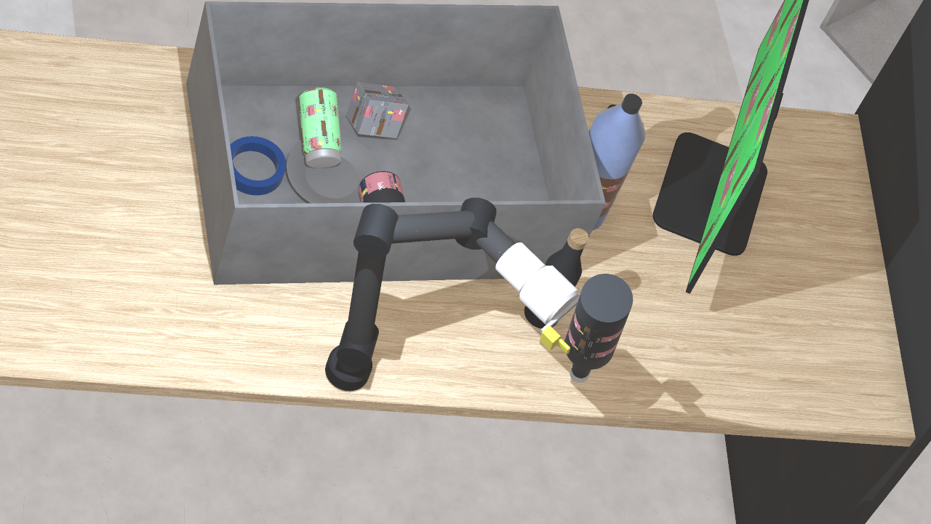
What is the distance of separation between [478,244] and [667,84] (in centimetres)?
187.2

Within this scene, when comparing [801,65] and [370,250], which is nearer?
[370,250]

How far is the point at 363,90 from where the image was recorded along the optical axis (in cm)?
410.6

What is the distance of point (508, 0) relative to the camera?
18.136 ft

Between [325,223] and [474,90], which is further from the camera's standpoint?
[474,90]

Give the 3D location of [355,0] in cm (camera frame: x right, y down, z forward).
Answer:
(-24.3, -57.6, 542.4)

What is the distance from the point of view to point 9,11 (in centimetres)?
518.8

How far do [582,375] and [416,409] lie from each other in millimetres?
297

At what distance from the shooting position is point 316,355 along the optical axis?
12.813 ft

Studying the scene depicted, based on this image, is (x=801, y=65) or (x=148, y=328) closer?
(x=148, y=328)

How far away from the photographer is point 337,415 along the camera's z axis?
483.4 cm

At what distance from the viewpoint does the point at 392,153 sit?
13.633 feet

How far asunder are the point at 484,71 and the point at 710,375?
0.660m

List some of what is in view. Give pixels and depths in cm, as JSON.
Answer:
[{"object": "monitor", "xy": [730, 172], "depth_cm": 405.3}, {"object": "bottle", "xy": [597, 324], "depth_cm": 353.3}]

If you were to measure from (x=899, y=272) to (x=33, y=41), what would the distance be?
1517 millimetres

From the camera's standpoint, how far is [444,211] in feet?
12.681

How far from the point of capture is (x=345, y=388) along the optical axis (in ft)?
12.709

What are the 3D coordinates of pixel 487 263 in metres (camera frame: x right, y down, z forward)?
(0.036, 0.002, 4.020)
